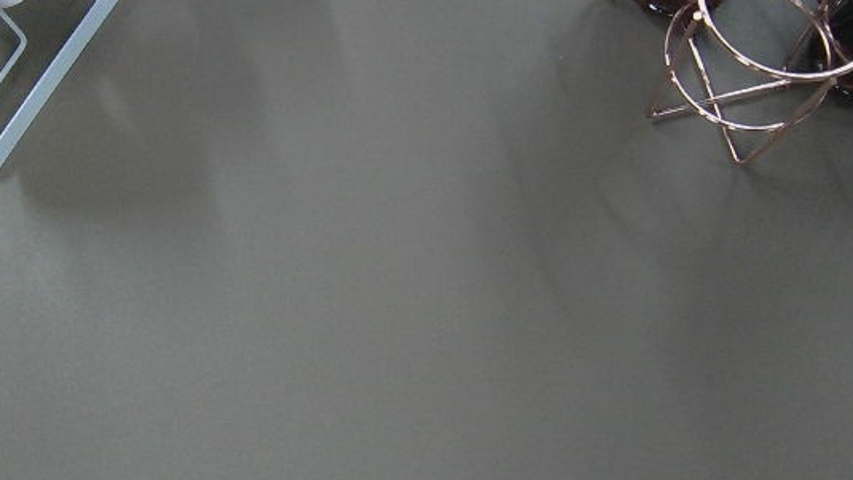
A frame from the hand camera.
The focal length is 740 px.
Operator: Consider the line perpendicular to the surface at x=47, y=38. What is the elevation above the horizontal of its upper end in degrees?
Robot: 88
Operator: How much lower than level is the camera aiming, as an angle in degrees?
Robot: 75
